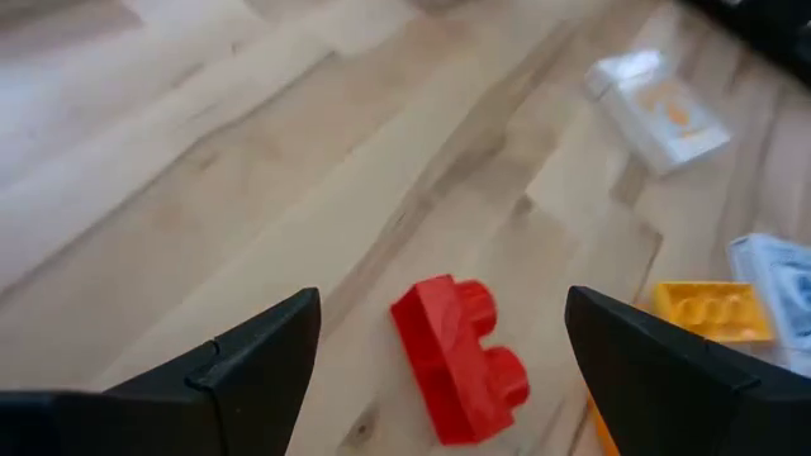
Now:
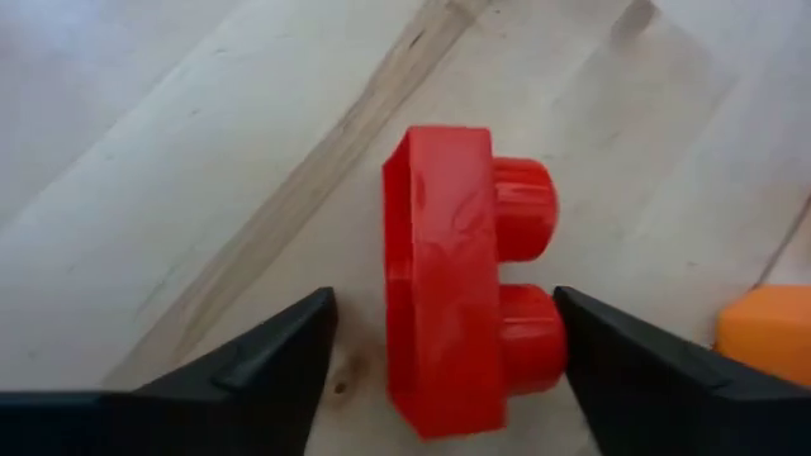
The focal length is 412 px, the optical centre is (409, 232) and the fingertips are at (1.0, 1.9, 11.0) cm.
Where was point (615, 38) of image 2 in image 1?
[512, 217]
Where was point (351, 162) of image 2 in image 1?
[363, 292]
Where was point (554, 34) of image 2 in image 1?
[479, 215]
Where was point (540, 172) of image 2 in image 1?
[480, 287]
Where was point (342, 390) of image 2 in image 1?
[363, 431]
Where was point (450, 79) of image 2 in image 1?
[421, 241]
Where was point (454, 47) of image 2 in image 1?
[423, 223]
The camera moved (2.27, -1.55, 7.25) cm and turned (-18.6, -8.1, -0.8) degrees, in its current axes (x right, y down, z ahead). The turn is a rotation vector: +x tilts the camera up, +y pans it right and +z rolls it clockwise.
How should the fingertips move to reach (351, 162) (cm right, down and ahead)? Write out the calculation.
Same point in image 1: (363, 292)
Lens distortion: small
Corrected for the turn = (363, 292) rotated by (18.6, 8.1, 0.8) degrees = (422, 157)
Parallax in x = 422 - 351 = 71 px
Pixels from centre = 422 - 409 = 13 px
Depth = (focal length * move right - pixels from centre * move ahead) / parallax = (412 * 2.27 - 13 * 7.25) / 71 = (935.24 - 94.25) / 71 = 840.99 / 71 = 11.8 cm
Right of the camera = (x - centre x) * depth / focal length = (351 - 409) * 11.8 / 412 = -1.7 cm
Down from the camera = (y - centre y) * depth / focal length = (162 - 232) * 11.8 / 412 = -2.0 cm
From the fingertips = (right, down, depth) - fingertips = (-1.7, -2.0, 11.8) - (1.0, 1.9, 11.0) = (-2.7, -3.9, 0.8) cm
Between the fingers? no
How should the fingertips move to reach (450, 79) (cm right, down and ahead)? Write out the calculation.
Same point in image 1: (421, 241)
Lens distortion: small
Corrected for the turn = (421, 241) rotated by (18.6, 8.1, 0.8) degrees = (483, 103)
Parallax in x = 483 - 450 = 33 px
Pixels from centre = 483 - 409 = 74 px
Depth = (focal length * move right - pixels from centre * move ahead) / parallax = (412 * 2.27 - 74 * 7.25) / 33 = (935.24 - 536.5) / 33 = 398.74 / 33 = 12.1 cm
Right of the camera = (x - centre x) * depth / focal length = (450 - 409) * 12.1 / 412 = 1.2 cm
Down from the camera = (y - centre y) * depth / focal length = (79 - 232) * 12.1 / 412 = -4.5 cm
From the fingertips = (right, down, depth) - fingertips = (1.2, -4.5, 12.1) - (1.0, 1.9, 11.0) = (0.2, -6.4, 1.1) cm
Between the fingers? no
